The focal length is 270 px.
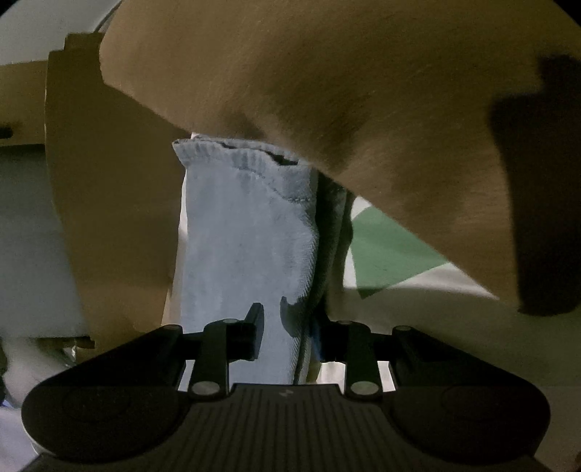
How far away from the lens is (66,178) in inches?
9.79

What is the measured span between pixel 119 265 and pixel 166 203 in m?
0.179

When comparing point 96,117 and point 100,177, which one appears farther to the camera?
point 100,177

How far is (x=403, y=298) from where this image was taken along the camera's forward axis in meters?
0.104

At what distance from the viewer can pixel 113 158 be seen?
273mm

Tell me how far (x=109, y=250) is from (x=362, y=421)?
489 mm

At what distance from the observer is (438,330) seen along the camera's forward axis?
0.295 feet

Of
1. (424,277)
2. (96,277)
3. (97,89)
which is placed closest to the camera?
(424,277)

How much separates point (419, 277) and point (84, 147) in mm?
360

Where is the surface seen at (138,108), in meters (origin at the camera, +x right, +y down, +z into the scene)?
(-0.178, -0.165, 0.241)

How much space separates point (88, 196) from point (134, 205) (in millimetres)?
78

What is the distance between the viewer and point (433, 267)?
91 mm

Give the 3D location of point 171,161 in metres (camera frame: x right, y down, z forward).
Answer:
(-0.165, -0.121, 0.325)

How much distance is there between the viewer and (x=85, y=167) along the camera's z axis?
256 mm

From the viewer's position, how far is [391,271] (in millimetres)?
108

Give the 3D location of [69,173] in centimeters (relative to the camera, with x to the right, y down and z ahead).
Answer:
(-28.9, -10.0, 24.6)

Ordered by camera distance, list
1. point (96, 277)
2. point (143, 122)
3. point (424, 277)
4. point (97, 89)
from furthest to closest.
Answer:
point (96, 277) > point (143, 122) > point (97, 89) > point (424, 277)

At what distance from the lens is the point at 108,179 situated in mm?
290

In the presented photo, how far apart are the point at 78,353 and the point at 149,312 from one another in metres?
0.320

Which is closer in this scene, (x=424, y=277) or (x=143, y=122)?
(x=424, y=277)

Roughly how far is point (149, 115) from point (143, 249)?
0.261m

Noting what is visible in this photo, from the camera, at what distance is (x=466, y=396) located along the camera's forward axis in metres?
0.045

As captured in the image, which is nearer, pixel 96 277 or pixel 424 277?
pixel 424 277
